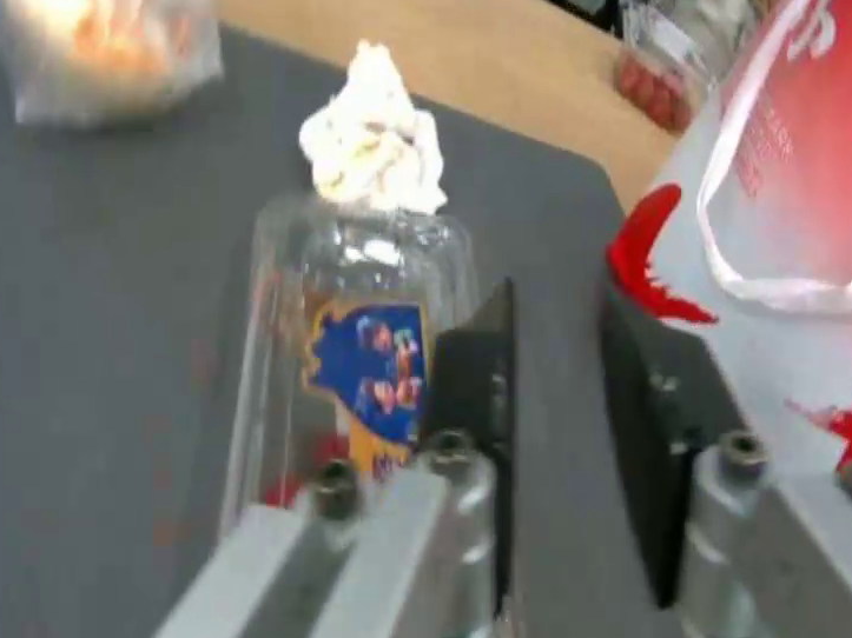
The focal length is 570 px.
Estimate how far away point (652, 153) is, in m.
0.62
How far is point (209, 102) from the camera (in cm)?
33.8
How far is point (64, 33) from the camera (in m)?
0.25
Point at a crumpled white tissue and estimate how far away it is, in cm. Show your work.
Location: (374, 140)
Edges: (299, 145), (433, 120)
Apparent span = sqrt((433 - 299)^2 + (145 - 120)^2) = 136 px
Physical span: about 8.9 cm
Distance = focal length * physical span / apparent span = 570 * 8.9 / 136 = 37.3 cm
